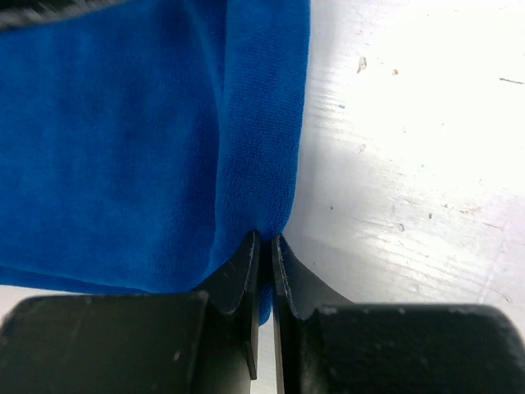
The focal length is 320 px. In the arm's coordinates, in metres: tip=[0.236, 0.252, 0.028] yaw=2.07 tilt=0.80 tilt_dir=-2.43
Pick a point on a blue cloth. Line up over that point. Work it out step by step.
Blue cloth: pixel (152, 112)
Spot straight below the gripper: (273, 233)
Gap right in the image ≈ -0.063 m
Gap up in the image ≈ 0.062 m
Image right, in the arm's axes = (cos(yaw), sin(yaw)) = (cos(2.07), sin(2.07)) = (-0.479, 0.878)
Image up, in the arm's axes = (-sin(yaw), cos(yaw)) = (-0.878, -0.479)
Move = gap right × image right + gap up × image up = -0.063 × (-0.479, 0.878) + 0.062 × (-0.878, -0.479) = (-0.024, -0.085) m
Goal = tip + move = (0.236, 0.252) + (-0.024, -0.085) = (0.212, 0.167) m
Distance to move = √((-0.024)² + (-0.085)²) = 0.088 m
Lined up to begin with (within 0.02 m)? 0.088 ≥ 0.02, so no
